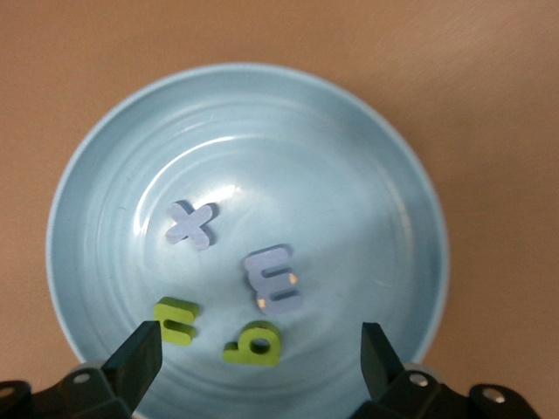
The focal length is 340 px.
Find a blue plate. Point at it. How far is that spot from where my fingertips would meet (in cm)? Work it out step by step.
Where the fingertips would meet: at (261, 341), depth: about 16.4 cm
Blue plate: at (301, 168), depth: about 18.0 cm
Ahead = object depth - fingertip depth = 18.0 - 16.4 = 1.6 cm
Right of the fingertips: about 2.1 cm
Down from the fingertips: about -8.6 cm
Distance = sqrt(ahead^2 + right^2 + down^2) = sqrt(1.6^2 + 2.1^2 + (-8.6)^2) = 9.0 cm
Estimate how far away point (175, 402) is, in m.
0.193
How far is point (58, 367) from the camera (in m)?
0.210
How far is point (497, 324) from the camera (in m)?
0.194
